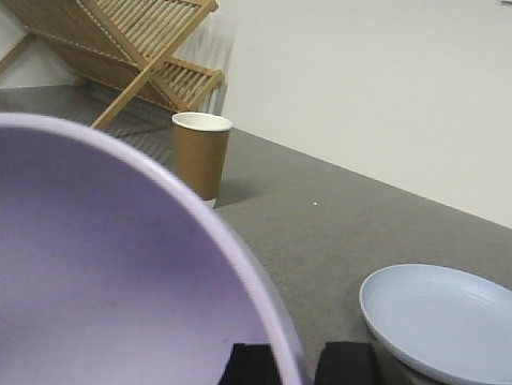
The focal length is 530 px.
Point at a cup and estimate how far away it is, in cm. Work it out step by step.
Pixel: (200, 133)
Edge pixels: (175, 153), (223, 163)
Span in the image = √((223 − 175)² + (163 − 153)²) = 49 px
Physical span ≈ 7.1 cm
Depth = focal length × physical span / span in the image = 530 × 7.1 / 49 = 76.8 cm
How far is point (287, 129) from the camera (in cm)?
118.6
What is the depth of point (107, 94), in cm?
133.7
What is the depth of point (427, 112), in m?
0.99
